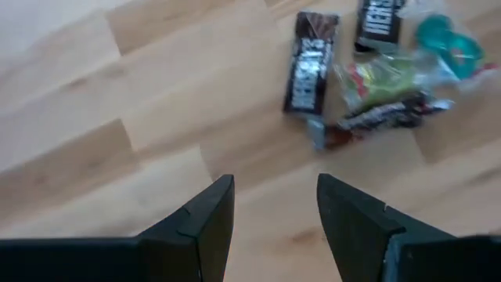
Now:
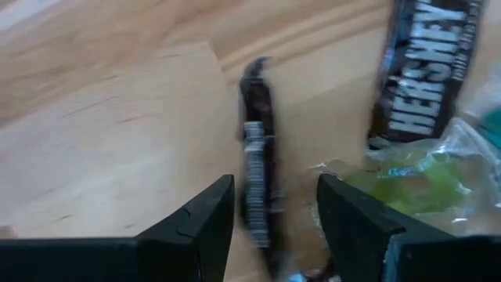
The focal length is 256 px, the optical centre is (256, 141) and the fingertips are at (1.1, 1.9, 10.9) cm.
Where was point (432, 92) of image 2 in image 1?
[386, 12]
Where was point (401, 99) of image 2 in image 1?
[370, 16]
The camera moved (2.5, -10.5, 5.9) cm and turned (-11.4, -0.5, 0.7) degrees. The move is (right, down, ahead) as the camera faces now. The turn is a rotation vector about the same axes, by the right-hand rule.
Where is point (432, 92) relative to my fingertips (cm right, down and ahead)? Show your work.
Same point in image 1: (386, 12)
Lens distortion: small
Without the rotation = (386, 12) rotated by (11.4, 0.5, -0.7) degrees = (405, -63)
Disparity in y = -63 - 92 = -155 px
Pixels from centre = -63 - 141 = -204 px
Depth = (focal length × move down - pixels from centre × move ahead) / disparity = (256 × (-10.5) - (-204) × 5.9) / (-155) = (-2688 - (-1203.6)) / (-155) = -1484.4 / (-155) = 9.6 cm
Right of the camera = (x - centre x) × depth / focal length = (432 - 256) × 9.6 / 256 = 6.6 cm
Down from the camera = (y - centre y) × depth / focal length = (92 - 141) × 9.6 / 256 = -1.8 cm
Offset = (right, down, depth) - fingertips = (6.6, -1.8, 9.6) - (1.1, 1.9, 10.9) = (5.5, -3.7, -1.3) cm
Between the fingers? no
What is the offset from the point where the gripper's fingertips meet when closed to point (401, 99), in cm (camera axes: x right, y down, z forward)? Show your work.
Same point in image 1: (370, 16)
Lens distortion: small
Without the rotation = (370, 16) rotated by (11.4, 0.5, -0.7) degrees = (386, -57)
Disparity in y = -57 - 99 = -156 px
Pixels from centre = -57 - 141 = -198 px
Depth = (focal length × move down - pixels from centre × move ahead) / disparity = (256 × (-10.5) - (-198) × 5.9) / (-156) = (-2688 - (-1168.2)) / (-156) = -1519.8 / (-156) = 9.7 cm
Right of the camera = (x - centre x) × depth / focal length = (401 - 256) × 9.7 / 256 = 5.5 cm
Down from the camera = (y - centre y) × depth / focal length = (99 - 141) × 9.7 / 256 = -1.6 cm
Offset = (right, down, depth) - fingertips = (5.5, -1.6, 9.7) - (1.1, 1.9, 10.9) = (4.4, -3.5, -1.2) cm
Between the fingers? no
